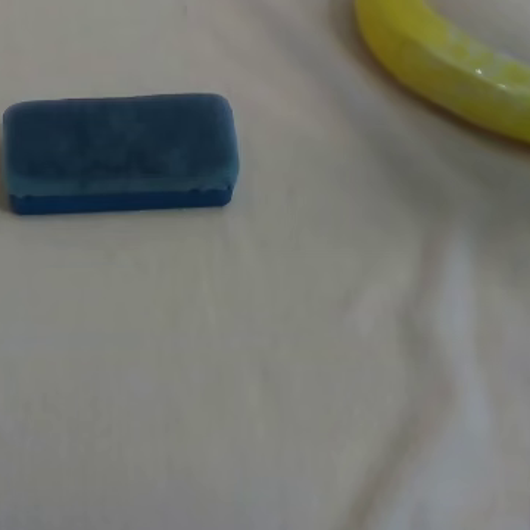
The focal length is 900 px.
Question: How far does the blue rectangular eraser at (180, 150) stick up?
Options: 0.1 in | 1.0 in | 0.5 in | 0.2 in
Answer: 1.0 in

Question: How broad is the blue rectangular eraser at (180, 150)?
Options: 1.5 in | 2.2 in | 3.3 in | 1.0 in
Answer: 2.2 in

